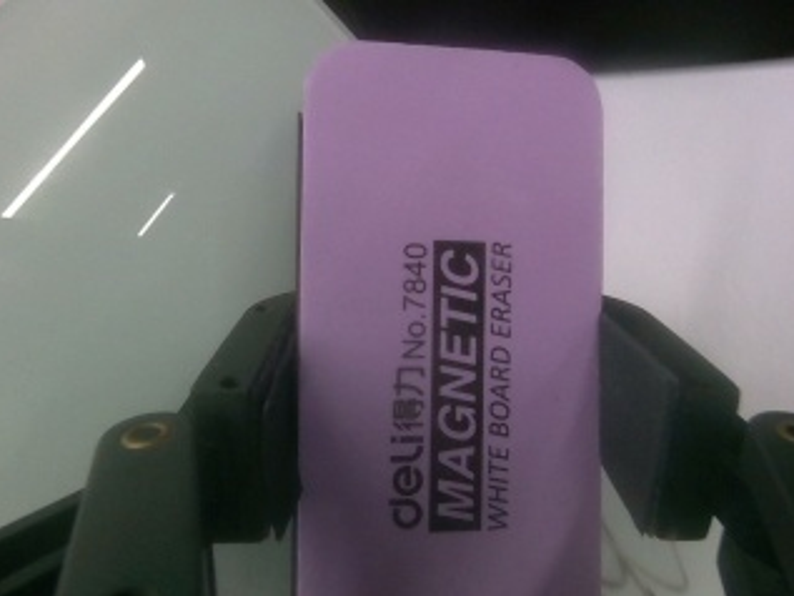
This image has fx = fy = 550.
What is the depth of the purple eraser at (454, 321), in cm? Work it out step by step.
Actual size ≈ 4.5 cm
Endpoints: (299, 321), (597, 321)
Size in pixels = 597 - 299 = 298 px
Distance from the camera = focal length * actual size / size in pixels = 550 * 4.5 / 298 = 8.3 cm
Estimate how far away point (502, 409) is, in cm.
7.9
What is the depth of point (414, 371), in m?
0.079
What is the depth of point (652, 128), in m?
0.382
